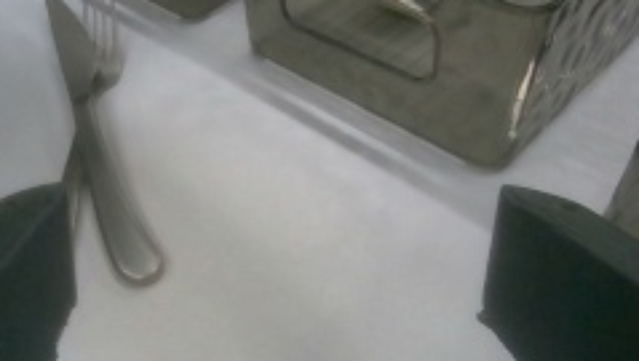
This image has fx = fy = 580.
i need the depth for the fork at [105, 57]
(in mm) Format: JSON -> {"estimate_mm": 321}
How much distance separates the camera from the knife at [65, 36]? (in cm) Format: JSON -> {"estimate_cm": 32.4}
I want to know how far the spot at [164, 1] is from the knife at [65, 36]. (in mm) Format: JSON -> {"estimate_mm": 64}
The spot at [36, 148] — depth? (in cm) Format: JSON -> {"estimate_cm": 27.0}
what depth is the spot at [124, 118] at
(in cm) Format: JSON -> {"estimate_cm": 28.5}
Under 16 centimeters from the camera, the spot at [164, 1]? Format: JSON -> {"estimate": false}
